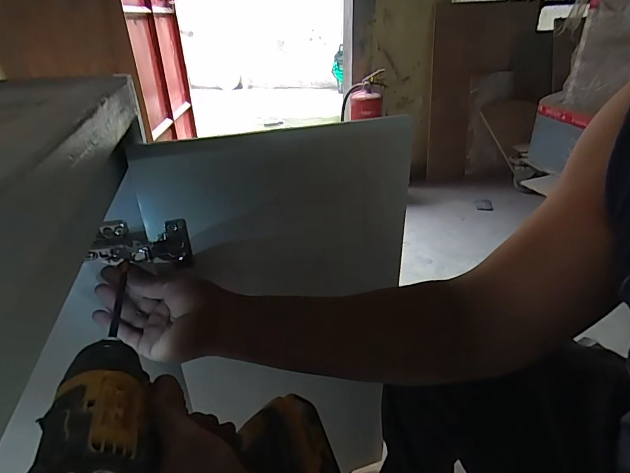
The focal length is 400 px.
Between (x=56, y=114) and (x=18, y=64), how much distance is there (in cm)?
175.8

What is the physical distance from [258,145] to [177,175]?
0.09 meters

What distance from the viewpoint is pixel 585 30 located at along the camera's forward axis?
153.8cm

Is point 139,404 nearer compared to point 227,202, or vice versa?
point 139,404

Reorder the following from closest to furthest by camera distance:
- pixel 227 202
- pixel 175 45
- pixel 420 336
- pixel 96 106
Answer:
pixel 96 106 → pixel 420 336 → pixel 227 202 → pixel 175 45

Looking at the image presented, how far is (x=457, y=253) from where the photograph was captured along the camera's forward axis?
1.63 metres

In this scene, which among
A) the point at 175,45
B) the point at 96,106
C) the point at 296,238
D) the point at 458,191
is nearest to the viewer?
the point at 96,106

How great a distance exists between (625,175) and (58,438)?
371mm

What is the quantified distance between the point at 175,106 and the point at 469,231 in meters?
2.07

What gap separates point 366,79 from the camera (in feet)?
6.02

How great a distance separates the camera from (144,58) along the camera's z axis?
2207 mm

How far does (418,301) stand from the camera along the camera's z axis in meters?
0.37

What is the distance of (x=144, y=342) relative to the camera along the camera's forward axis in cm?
39.2

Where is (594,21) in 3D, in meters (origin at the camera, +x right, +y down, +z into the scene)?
(1.041, -0.803, 1.491)

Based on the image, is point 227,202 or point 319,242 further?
point 319,242

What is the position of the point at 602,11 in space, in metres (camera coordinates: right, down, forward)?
(1.043, -0.815, 1.450)

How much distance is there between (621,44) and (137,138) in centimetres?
173.8

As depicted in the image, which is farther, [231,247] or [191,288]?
[231,247]

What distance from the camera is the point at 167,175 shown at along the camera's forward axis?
1.340ft

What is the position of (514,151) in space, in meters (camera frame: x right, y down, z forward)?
(1.086, -0.463, 2.171)

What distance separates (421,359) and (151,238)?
1.004 ft

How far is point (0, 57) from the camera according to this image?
1554mm

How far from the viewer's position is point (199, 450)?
280 mm
